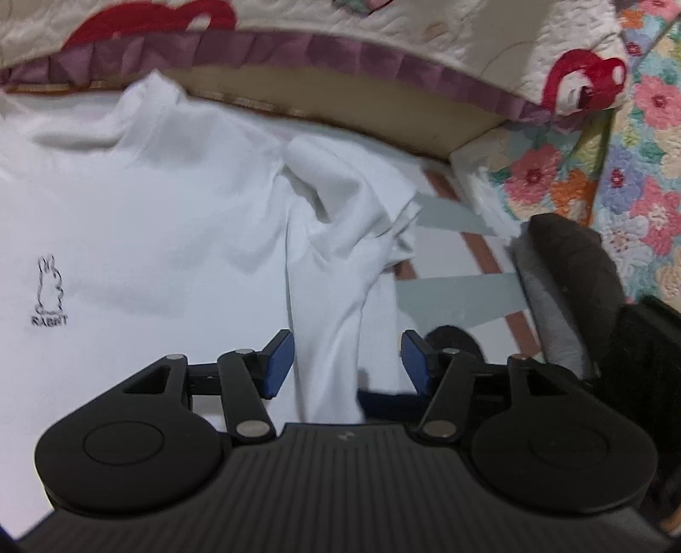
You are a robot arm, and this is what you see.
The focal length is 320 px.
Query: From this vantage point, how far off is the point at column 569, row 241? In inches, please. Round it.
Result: Somewhere near 15 in.
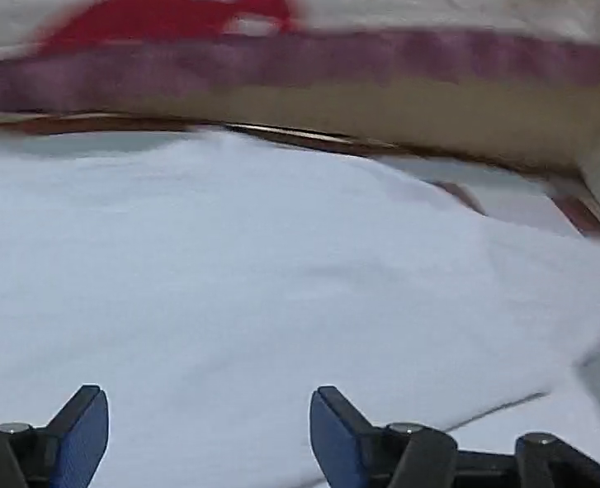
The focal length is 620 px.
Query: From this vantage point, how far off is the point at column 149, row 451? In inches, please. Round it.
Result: Somewhere near 9 in.
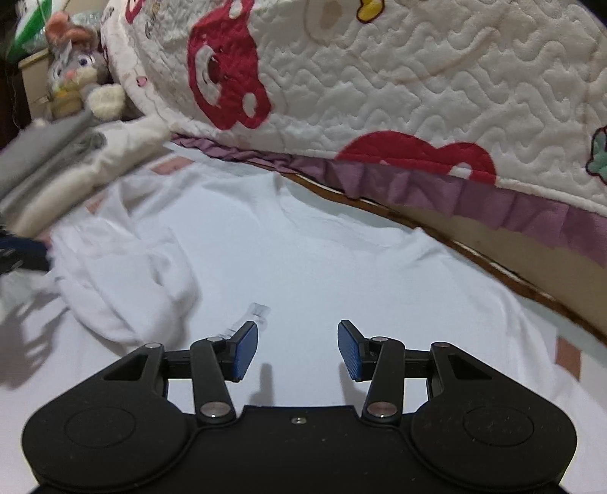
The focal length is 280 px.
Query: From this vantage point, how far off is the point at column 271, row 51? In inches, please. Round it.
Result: Somewhere near 11 in.
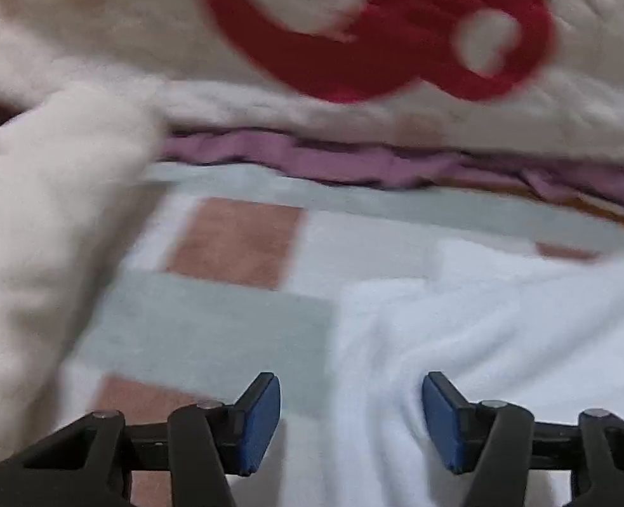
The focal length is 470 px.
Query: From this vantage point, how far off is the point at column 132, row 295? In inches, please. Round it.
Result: Somewhere near 9 in.
